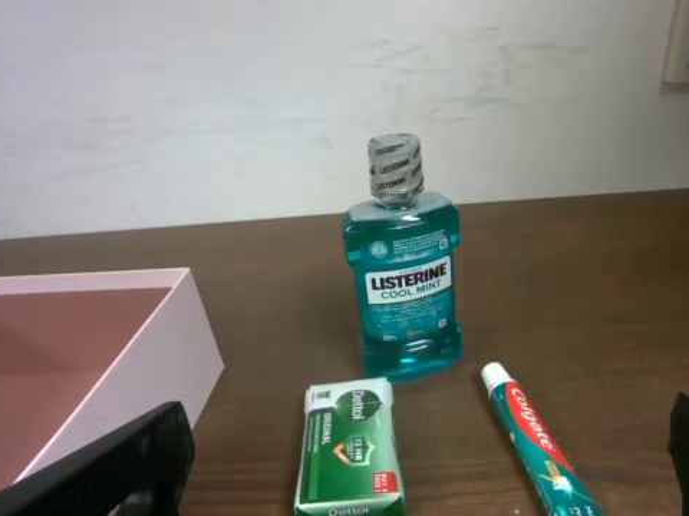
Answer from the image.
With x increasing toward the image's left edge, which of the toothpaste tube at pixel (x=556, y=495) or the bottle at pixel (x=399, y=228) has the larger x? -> the bottle
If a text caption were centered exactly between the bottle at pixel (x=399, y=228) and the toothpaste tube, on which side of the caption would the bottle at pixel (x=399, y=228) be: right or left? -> left
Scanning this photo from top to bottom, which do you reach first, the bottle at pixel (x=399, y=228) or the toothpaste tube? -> the bottle
